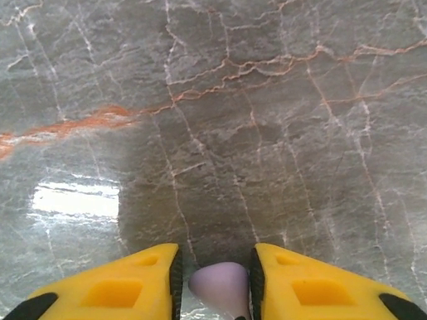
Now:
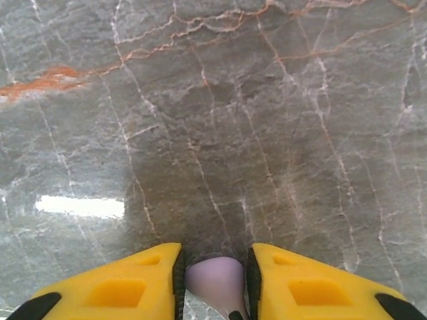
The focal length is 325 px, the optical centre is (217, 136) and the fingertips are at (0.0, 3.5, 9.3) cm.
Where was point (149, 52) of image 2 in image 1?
[200, 93]
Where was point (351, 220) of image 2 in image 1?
[386, 251]
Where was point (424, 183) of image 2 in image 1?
out of view
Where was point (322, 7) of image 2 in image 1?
[369, 54]
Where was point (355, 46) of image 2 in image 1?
[398, 91]
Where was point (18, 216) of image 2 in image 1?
[61, 248]
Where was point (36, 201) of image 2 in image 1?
[80, 233]
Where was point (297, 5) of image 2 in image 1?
[345, 52]
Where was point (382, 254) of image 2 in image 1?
[414, 284]
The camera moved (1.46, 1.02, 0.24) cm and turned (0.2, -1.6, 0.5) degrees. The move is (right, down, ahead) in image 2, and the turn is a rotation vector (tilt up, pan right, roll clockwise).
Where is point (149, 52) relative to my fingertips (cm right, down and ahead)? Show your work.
Same point in image 1: (200, 93)
Lens distortion: small
With the camera's turn undone = (200, 93) rotated by (-0.2, 1.6, -0.5) degrees = (209, 94)
Parallax in x = 209 - 149 = 60 px
Pixels from centre = 209 - 217 = -8 px
Depth = (focal length * move right - pixels from centre * move ahead) / parallax = (325 * 1.46 - (-8) * 0.24) / 60 = (474.5 - (-1.92)) / 60 = 476.42 / 60 = 7.9 cm
Right of the camera = (x - centre x) * depth / focal length = (149 - 217) * 7.9 / 325 = -1.7 cm
Down from the camera = (y - centre y) * depth / focal length = (52 - 136) * 7.9 / 325 = -2.0 cm
From the fingertips = (right, down, depth) - fingertips = (-1.7, -2.0, 7.9) - (0.0, 3.5, 9.3) = (-1.7, -5.5, -1.4) cm
Between the fingers? no
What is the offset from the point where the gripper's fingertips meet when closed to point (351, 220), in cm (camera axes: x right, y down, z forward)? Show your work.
Same point in image 1: (386, 251)
Lens distortion: small
With the camera's turn undone = (386, 251) rotated by (-0.2, 1.6, -0.5) degrees = (399, 252)
Parallax in x = 399 - 351 = 48 px
Pixels from centre = 399 - 217 = 182 px
Depth = (focal length * move right - pixels from centre * move ahead) / parallax = (325 * 1.46 - 182 * 0.24) / 48 = (474.5 - 43.68) / 48 = 430.82 / 48 = 9.0 cm
Right of the camera = (x - centre x) * depth / focal length = (351 - 217) * 9.0 / 325 = 3.7 cm
Down from the camera = (y - centre y) * depth / focal length = (220 - 136) * 9.0 / 325 = 2.3 cm
From the fingertips = (right, down, depth) - fingertips = (3.7, 2.3, 9.0) - (0.0, 3.5, 9.3) = (3.7, -1.2, -0.3) cm
Between the fingers? maybe
